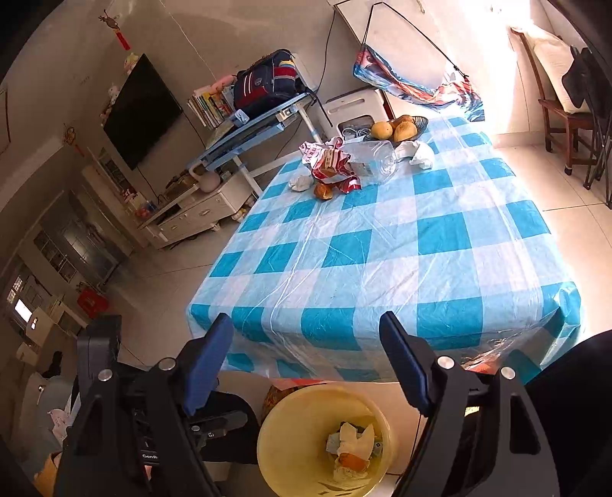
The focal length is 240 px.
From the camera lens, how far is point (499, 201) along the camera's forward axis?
0.19 meters

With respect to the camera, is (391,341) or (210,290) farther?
(210,290)

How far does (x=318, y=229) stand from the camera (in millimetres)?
330

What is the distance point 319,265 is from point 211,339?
0.20 meters

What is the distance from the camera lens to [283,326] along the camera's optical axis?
0.779ft

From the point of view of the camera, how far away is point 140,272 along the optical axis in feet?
8.09

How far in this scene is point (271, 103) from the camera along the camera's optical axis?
2.961 ft

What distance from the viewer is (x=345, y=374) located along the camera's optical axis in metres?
0.27

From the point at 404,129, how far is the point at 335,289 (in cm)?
35.5

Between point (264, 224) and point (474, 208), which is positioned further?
point (264, 224)

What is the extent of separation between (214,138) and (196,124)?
61.5 centimetres

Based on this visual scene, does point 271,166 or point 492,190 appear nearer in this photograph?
point 492,190

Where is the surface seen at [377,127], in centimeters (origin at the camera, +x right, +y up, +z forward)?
(15.7, 28.2, 44.5)

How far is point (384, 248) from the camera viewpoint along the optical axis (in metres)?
0.24

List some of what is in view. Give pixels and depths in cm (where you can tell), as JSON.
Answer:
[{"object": "yellow trash bin", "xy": [283, 428], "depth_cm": 34.1}, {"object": "study desk", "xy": [260, 126], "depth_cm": 99.6}, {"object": "fruit bowl", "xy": [398, 128], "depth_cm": 39.2}, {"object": "clear plastic bottle", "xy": [377, 161]}, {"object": "blue-checked table", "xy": [383, 249], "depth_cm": 24.2}, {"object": "wooden chair", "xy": [557, 106]}]

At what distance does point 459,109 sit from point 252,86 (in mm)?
975

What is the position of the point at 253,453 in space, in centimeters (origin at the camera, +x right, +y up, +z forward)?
(-10.9, -40.4, 34.5)

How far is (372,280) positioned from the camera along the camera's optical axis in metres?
0.22
